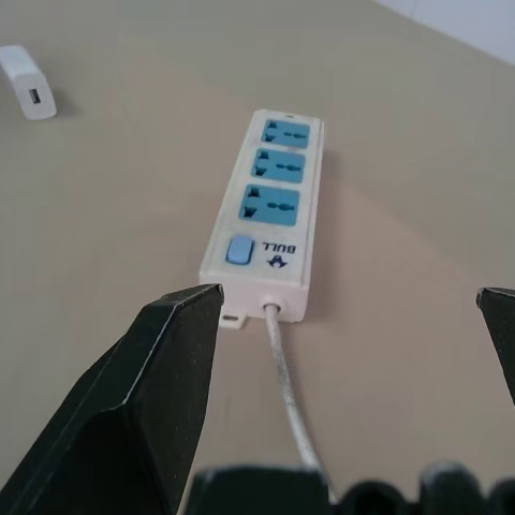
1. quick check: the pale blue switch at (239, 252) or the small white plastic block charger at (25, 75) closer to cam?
the pale blue switch
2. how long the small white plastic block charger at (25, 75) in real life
around 61 millimeters
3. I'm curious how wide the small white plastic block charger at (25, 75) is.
Around 23 millimeters across.
